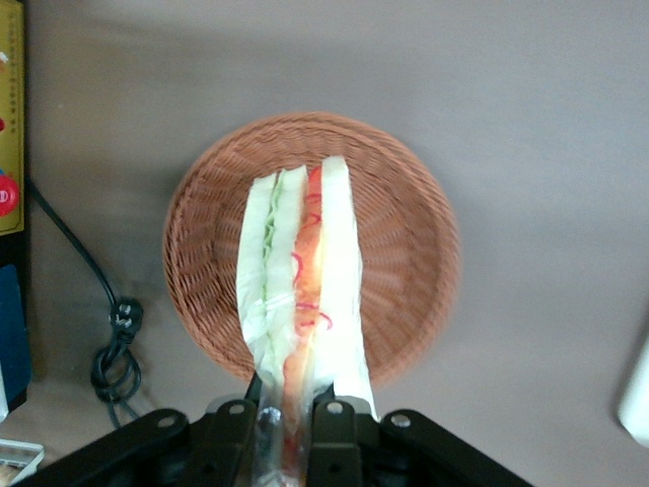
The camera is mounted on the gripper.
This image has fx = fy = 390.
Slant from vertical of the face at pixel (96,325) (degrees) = 90
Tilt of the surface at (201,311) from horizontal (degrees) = 54
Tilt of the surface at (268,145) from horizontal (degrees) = 52
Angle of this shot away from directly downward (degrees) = 14
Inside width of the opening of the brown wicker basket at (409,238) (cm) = 27.1
